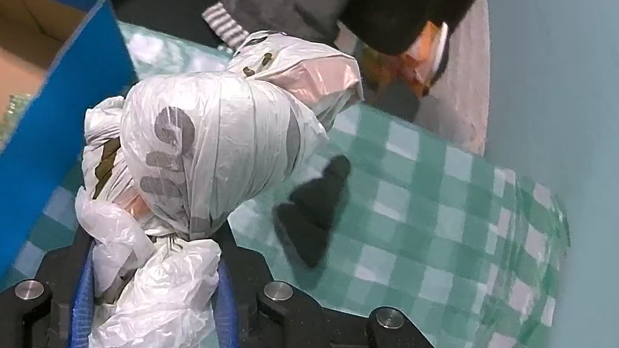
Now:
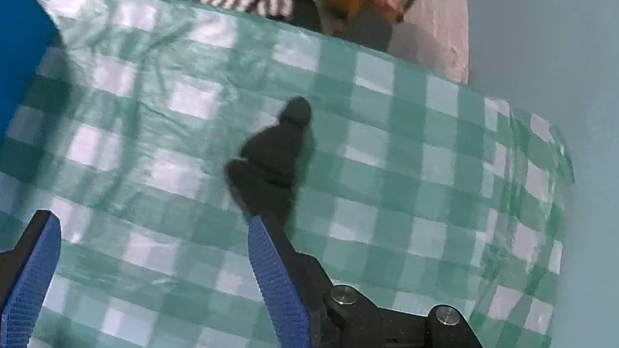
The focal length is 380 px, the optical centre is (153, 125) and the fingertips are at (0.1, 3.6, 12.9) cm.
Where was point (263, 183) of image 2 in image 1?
[308, 223]
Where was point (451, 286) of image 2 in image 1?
[452, 329]
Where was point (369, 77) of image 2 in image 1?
[397, 143]
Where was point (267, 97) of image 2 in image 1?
[313, 153]
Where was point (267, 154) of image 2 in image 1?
[312, 201]
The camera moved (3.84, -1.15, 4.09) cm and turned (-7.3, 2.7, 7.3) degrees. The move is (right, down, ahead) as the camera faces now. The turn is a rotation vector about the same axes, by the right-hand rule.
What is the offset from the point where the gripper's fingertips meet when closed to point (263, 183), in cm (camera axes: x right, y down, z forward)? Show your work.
Match in image 1: (308, 223)
Lens distortion: too large to triangulate
Depth by eye ≈ 22.7 cm
Right of the camera ≈ 6.9 cm
Down from the camera ≈ 3.6 cm
Offset = (right, down, depth) − fingertips = (6.9, 3.6, 22.7) − (0.1, 3.6, 12.9) = (6.8, 0.0, 9.8) cm
Would the fingertips close on that exact spot? no
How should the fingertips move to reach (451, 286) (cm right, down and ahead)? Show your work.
Match in image 1: (452, 329)
Lens distortion: too large to triangulate
Depth by eye ≈ 21.0 cm
Right of the camera ≈ 23.6 cm
Down from the camera ≈ 12.7 cm
Offset = (right, down, depth) − fingertips = (23.6, 12.7, 21.0) − (0.1, 3.6, 12.9) = (23.5, 9.1, 8.1) cm
Would the fingertips close on that exact spot? no
